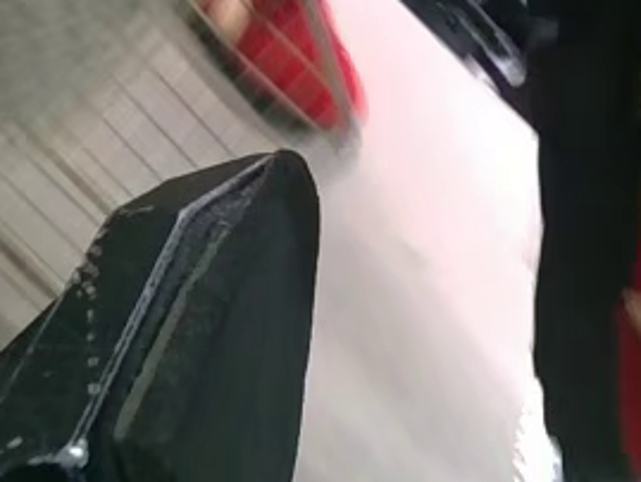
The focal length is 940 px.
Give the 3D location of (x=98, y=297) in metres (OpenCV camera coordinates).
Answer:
(-0.015, 0.004, 0.070)

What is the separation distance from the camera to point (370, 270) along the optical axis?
1.293 ft

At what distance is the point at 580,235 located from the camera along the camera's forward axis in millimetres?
85

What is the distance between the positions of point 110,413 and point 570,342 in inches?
2.01

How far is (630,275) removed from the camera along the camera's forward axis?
0.08 metres

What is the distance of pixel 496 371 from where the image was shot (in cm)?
40.2

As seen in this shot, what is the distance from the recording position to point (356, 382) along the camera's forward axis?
33.9cm

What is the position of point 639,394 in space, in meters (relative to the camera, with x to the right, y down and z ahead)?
(0.033, 0.016, 0.094)

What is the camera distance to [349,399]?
1.088 feet

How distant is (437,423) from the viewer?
353mm

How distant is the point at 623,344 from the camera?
91mm

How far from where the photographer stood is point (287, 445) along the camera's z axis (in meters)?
0.09

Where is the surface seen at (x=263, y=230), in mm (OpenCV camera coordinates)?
(-5, -1, 83)
